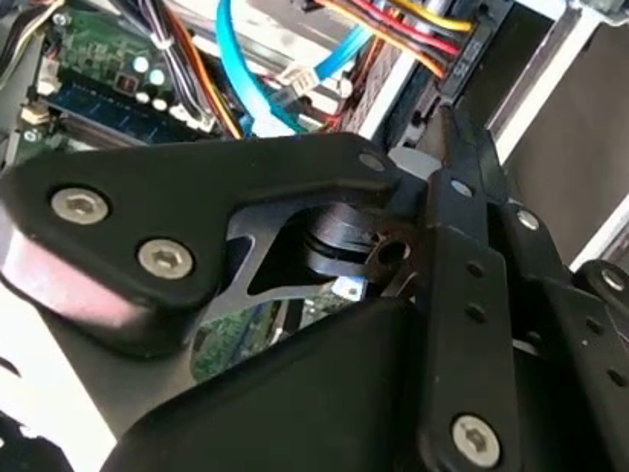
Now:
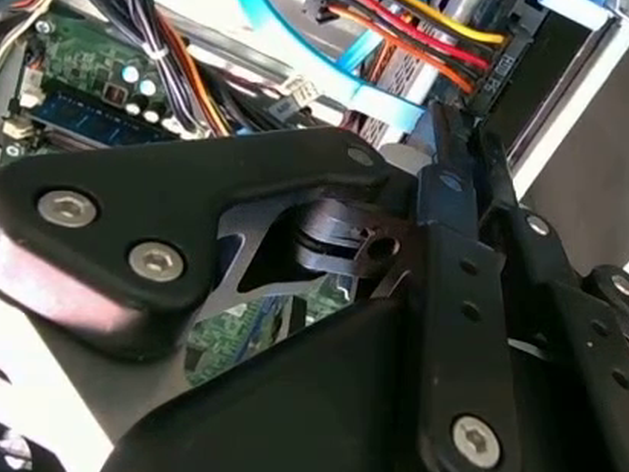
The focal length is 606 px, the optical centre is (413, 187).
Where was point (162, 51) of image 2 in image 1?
[169, 41]
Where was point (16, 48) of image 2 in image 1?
[34, 38]
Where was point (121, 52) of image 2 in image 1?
[132, 44]
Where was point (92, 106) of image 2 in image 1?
[104, 94]
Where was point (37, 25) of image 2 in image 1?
[54, 17]
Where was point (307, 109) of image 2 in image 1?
[306, 98]
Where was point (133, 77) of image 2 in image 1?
[143, 67]
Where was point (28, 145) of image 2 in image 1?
[44, 131]
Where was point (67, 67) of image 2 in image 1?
[82, 58]
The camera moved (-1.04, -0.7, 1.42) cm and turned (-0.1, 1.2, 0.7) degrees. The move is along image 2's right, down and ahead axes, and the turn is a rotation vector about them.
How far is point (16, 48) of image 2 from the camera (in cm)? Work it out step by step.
In image 1: (34, 38)
Lens distortion: small
Without the rotation = (34, 38) rotated by (0.1, -1.2, -0.7) degrees = (14, 40)
Parallax in y = 40 - 48 = -8 px, too small to triangulate
Depth ≈ 28.7 cm
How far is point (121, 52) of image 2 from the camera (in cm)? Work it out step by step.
In image 1: (132, 44)
Lens distortion: small
Without the rotation = (132, 44) rotated by (0.1, -1.2, -0.7) degrees = (115, 45)
Parallax in y = 45 - 52 = -7 px, too small to triangulate
Depth ≈ 28.9 cm
